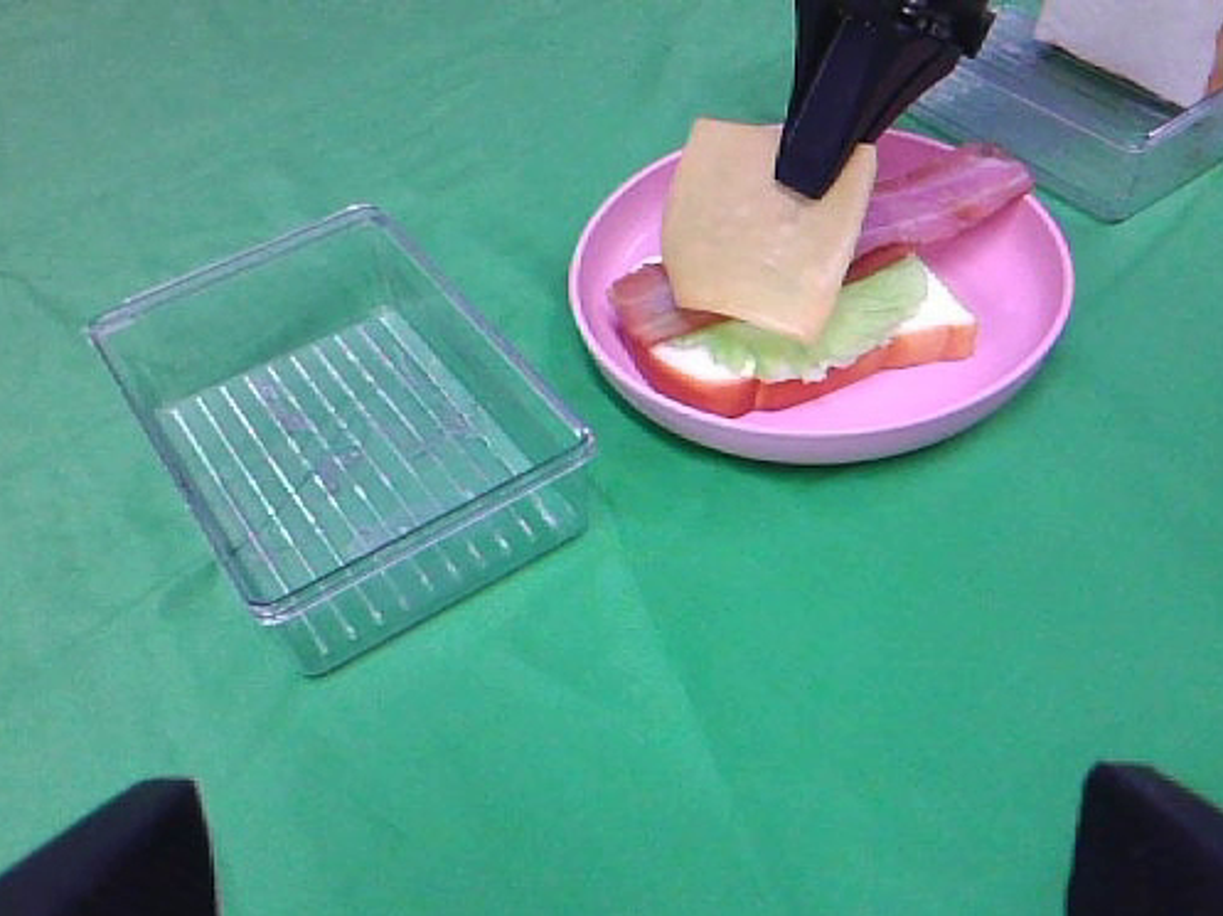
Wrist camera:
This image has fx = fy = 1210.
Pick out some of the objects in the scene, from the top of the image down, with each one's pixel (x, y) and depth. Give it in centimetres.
1. bacon strip: [931, 203], 53.3 cm
2. pink plate: [1015, 272], 53.1 cm
3. bacon strip: [643, 304], 51.5 cm
4. clear plastic basket: [360, 451], 50.8 cm

